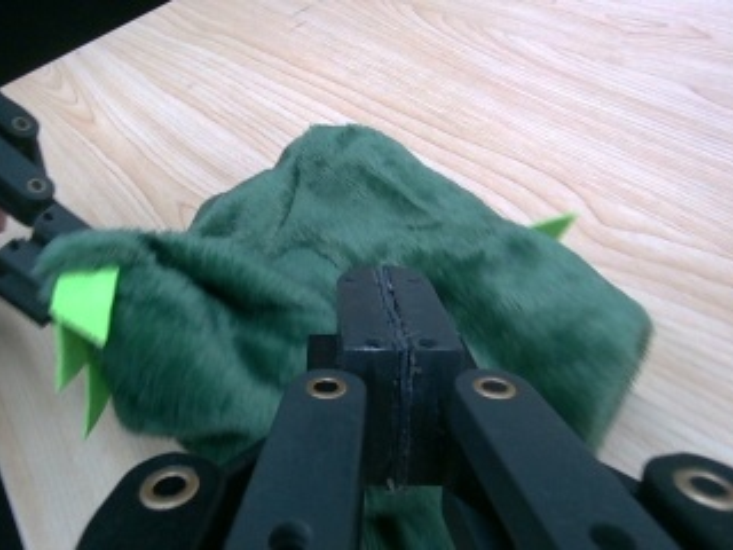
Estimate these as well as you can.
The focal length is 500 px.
Looking through the camera, point (724, 457) is about 15.6 cm away.
The range from the camera to point (154, 466) is 5.7 cm.
Of point (65, 72) and point (679, 140), nearest the camera position is point (679, 140).
Point (62, 461) appears at a camera distance of 18.5 cm.
From the look of it, point (511, 186) is 24.2 cm from the camera.
The vector from point (62, 461) to point (65, 72) has a length of 36.5 cm.
Point (392, 507) is at a depth of 12.8 cm.
As the crow flies, point (511, 186) to point (154, 466) is 21.7 cm.
